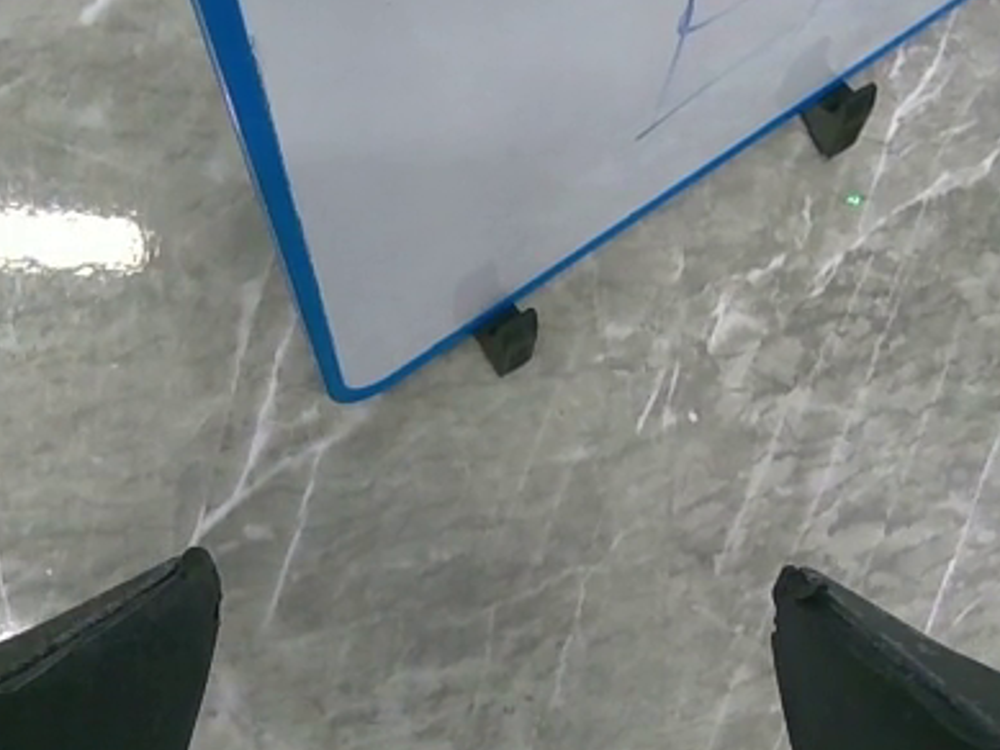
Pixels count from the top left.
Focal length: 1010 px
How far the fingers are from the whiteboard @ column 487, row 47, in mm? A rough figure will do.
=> ~107 millimeters.
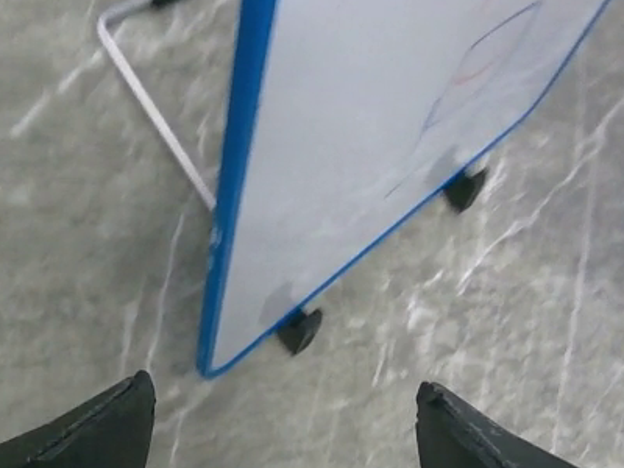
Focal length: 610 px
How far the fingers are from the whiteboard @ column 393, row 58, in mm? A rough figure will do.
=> ~97 millimeters.
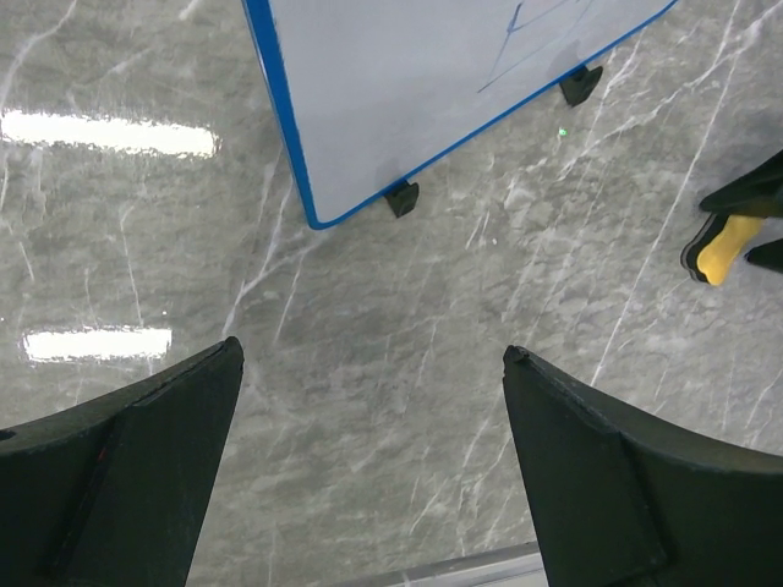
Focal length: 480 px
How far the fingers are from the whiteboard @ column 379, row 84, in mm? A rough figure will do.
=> ~102 millimeters.
